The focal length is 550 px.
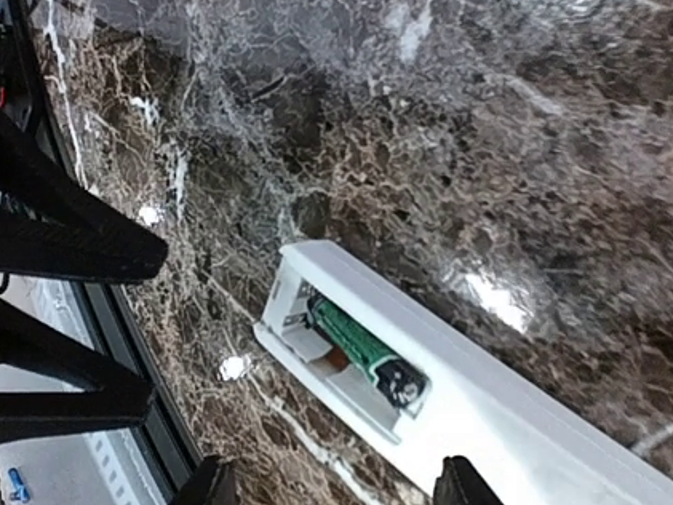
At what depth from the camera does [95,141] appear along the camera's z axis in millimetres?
285

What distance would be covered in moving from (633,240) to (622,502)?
0.059 metres

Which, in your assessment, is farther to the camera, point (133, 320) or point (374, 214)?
point (133, 320)

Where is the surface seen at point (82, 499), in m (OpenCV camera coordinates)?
(-0.186, 0.186, 0.349)

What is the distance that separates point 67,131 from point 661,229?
0.326 m

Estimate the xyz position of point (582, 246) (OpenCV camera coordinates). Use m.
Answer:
(0.059, -0.001, 0.122)

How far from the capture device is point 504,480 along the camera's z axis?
4.61 inches

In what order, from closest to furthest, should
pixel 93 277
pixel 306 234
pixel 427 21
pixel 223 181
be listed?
pixel 93 277 → pixel 427 21 → pixel 306 234 → pixel 223 181

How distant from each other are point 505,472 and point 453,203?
0.071 metres

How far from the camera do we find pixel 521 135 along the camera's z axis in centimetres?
13.0

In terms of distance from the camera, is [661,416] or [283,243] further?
[283,243]

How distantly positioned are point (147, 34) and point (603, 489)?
0.847ft

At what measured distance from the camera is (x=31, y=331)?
14.4 centimetres

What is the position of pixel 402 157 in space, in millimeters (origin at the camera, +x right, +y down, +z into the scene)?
(19, -27, 154)

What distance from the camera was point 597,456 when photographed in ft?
0.359

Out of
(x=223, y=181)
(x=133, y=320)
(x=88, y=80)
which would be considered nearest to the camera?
(x=223, y=181)

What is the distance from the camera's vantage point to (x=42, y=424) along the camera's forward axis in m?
0.117

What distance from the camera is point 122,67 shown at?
26.0cm

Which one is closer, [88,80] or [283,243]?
[283,243]

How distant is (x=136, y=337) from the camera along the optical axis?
10.50 inches

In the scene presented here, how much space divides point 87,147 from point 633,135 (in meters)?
0.283

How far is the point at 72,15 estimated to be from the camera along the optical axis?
1.006ft

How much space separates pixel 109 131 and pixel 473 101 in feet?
0.689
